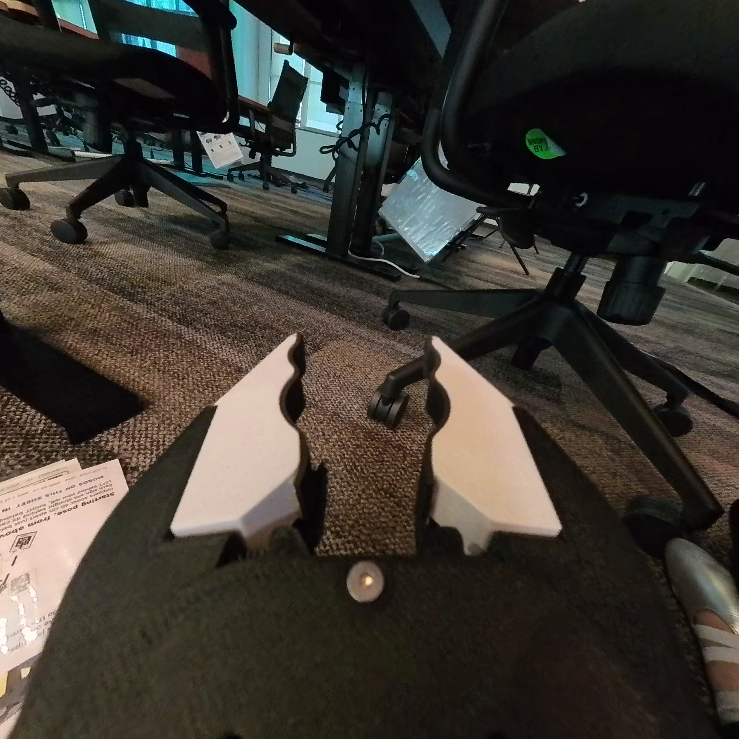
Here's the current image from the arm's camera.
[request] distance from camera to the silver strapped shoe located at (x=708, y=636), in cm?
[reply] About 28.9 cm.
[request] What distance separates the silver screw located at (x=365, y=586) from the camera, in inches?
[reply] About 2.0 in.
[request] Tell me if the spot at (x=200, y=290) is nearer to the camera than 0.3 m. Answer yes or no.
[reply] No.
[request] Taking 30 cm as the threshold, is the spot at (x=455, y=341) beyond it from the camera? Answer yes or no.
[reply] Yes.
